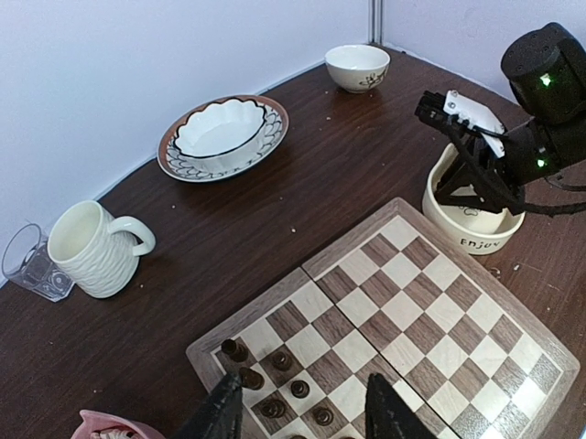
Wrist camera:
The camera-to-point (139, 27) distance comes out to 356 mm.
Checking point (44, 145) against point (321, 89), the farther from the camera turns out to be point (321, 89).
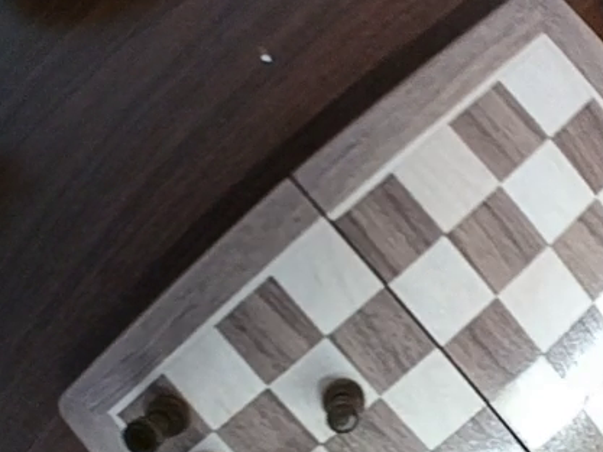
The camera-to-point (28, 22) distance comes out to 231 mm.
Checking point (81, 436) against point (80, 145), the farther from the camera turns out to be point (80, 145).
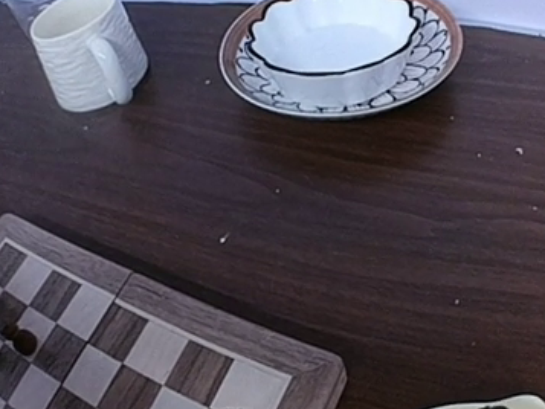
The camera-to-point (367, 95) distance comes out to 381 mm.
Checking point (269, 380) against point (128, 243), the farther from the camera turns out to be point (128, 243).
